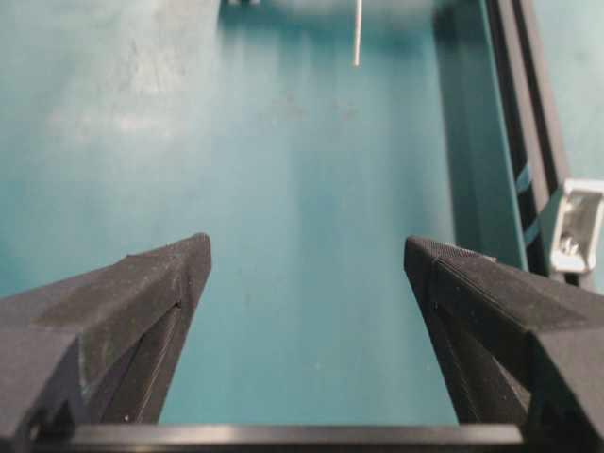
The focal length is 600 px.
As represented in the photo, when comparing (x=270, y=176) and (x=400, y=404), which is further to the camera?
(x=270, y=176)

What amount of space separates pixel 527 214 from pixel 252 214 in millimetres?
133

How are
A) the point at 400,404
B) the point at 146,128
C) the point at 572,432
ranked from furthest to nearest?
the point at 146,128
the point at 400,404
the point at 572,432

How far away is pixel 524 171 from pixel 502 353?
207mm

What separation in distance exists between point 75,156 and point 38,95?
50 millimetres

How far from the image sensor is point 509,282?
0.379ft

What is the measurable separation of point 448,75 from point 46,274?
0.251m

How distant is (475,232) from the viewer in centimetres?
30.7

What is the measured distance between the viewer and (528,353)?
9.1cm

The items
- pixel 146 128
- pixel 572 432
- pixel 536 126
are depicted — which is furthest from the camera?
pixel 146 128

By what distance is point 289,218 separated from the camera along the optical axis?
0.307 metres

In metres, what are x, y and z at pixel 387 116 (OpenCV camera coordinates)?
(0.054, -0.060, 0.342)

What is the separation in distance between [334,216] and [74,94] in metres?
0.165

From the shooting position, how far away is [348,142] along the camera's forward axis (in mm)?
332

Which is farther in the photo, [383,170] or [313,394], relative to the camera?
[383,170]

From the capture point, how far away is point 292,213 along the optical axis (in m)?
0.308

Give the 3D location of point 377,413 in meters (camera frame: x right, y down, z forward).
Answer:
(0.037, 0.083, 0.260)

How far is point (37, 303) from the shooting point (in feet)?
0.363

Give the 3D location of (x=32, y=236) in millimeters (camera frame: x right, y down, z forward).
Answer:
(-128, 7, 296)

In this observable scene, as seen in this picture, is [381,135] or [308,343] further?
[381,135]

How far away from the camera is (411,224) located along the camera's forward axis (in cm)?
30.8

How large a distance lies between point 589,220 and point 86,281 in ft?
0.701

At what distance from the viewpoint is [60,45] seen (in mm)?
360
